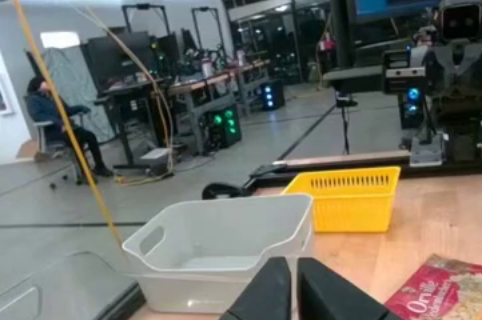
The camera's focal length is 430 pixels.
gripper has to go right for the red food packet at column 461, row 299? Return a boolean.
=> true
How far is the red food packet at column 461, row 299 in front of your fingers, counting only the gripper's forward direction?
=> 231 mm
